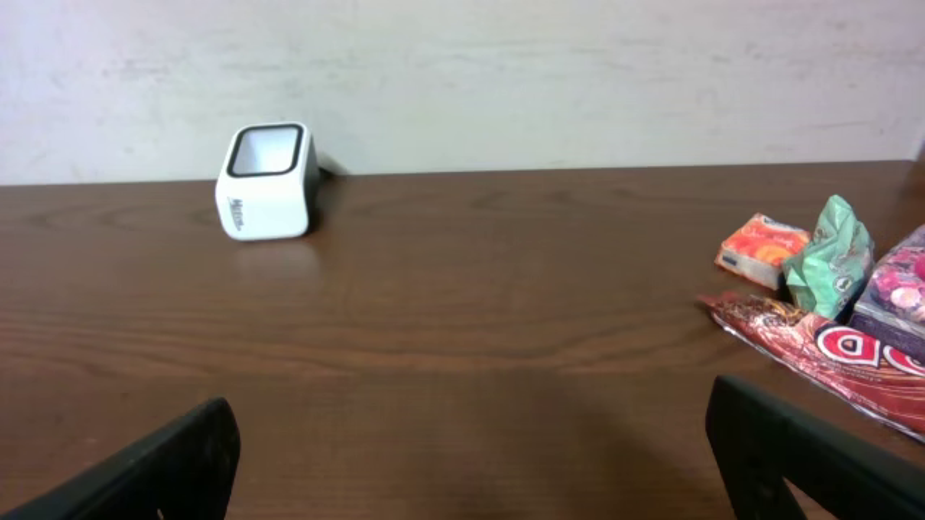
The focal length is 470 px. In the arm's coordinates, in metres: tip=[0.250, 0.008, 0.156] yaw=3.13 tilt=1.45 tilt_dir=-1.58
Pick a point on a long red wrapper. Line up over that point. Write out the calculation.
Long red wrapper: at (830, 353)
Where the gripper would land: below the image
Error right in the image ≈ 0.233 m
Error up in the image ≈ 0.163 m
Image right, in the arm's axes = (cos(yaw), sin(yaw)) = (cos(3.13), sin(3.13)) = (-1.000, 0.012)
Image up, in the arm's axes = (-sin(yaw), cos(yaw)) = (-0.012, -1.000)
Move = error right * image right + error up * image up = 0.233 * (-1.000, 0.012) + 0.163 * (-0.012, -1.000) = (-0.235, -0.160) m
New position = tip + move = (0.250, 0.008) + (-0.235, -0.160) = (0.015, -0.152) m
Length of the move = sqrt((-0.235)^2 + (-0.160)^2) = 0.284 m
Lined up already (within 0.02 m)? 0.284 >= 0.02, so no
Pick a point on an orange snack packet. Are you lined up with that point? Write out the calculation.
Orange snack packet: at (766, 240)
Where the gripper would land: below the image
Error right in the image ≈ 0.253 m
Error up in the image ≈ 0.282 m
Image right, in the arm's axes = (cos(yaw), sin(yaw)) = (cos(3.13), sin(3.13)) = (-1.000, 0.012)
Image up, in the arm's axes = (-sin(yaw), cos(yaw)) = (-0.012, -1.000)
Move = error right * image right + error up * image up = 0.253 * (-1.000, 0.012) + 0.282 * (-0.012, -1.000) = (-0.256, -0.279) m
New position = tip + move = (0.250, 0.008) + (-0.256, -0.279) = (-0.006, -0.271) m
Length of the move = sqrt((-0.256)^2 + (-0.279)^2) = 0.379 m
Lined up (within 0.02 m)? 0.379 >= 0.02, so no
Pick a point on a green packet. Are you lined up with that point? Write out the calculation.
Green packet: at (827, 272)
Where the gripper would land: below the image
Error right in the image ≈ 0.257 m
Error up in the image ≈ 0.216 m
Image right, in the arm's axes = (cos(yaw), sin(yaw)) = (cos(3.13), sin(3.13)) = (-1.000, 0.012)
Image up, in the arm's axes = (-sin(yaw), cos(yaw)) = (-0.012, -1.000)
Move = error right * image right + error up * image up = 0.257 * (-1.000, 0.012) + 0.216 * (-0.012, -1.000) = (-0.260, -0.213) m
New position = tip + move = (0.250, 0.008) + (-0.260, -0.213) = (-0.010, -0.205) m
Length of the move = sqrt((-0.260)^2 + (-0.213)^2) = 0.336 m
Lined up (within 0.02 m)? 0.336 >= 0.02, so no
